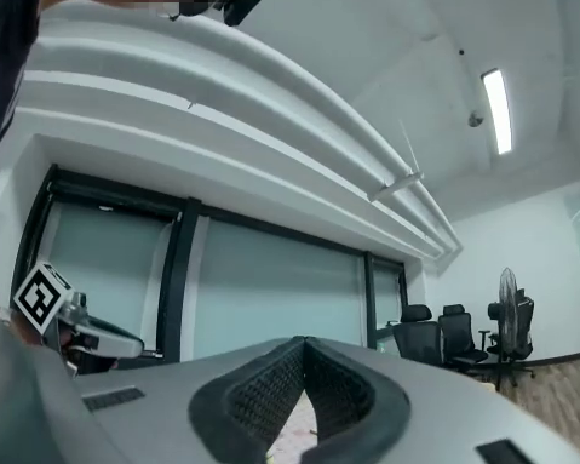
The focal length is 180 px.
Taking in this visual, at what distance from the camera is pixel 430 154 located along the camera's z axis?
2078 millimetres

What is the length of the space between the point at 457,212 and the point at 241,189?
130.28 inches

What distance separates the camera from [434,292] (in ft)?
6.740

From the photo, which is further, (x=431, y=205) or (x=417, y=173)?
(x=431, y=205)

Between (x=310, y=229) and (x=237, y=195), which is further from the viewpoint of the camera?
(x=310, y=229)

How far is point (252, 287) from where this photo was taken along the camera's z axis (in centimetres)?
114.5

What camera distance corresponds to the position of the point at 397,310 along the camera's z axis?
191.6 cm

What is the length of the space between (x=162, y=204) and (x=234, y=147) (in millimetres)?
494

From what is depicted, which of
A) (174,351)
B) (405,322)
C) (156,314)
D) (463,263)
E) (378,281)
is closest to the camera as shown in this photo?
(174,351)

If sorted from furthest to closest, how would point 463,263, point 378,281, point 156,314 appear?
point 463,263
point 378,281
point 156,314

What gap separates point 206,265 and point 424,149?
286.4 cm

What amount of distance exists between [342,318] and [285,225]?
945 millimetres

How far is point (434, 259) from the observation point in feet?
7.936

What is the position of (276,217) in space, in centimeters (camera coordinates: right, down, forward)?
(-8.7, -9.5, 119.1)

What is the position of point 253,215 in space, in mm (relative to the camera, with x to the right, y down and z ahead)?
(-233, -109, 1170)

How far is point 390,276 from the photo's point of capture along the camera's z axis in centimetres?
202.2

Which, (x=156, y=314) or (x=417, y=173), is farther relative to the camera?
(x=417, y=173)

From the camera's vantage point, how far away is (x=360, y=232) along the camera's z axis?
4.503ft

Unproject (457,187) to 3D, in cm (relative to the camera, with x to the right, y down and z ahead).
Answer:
(283.5, -83.7, 238.3)

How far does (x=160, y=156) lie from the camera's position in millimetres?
733

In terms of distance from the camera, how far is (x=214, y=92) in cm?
63.3

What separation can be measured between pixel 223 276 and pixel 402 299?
213.1 centimetres

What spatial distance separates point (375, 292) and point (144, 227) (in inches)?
81.33
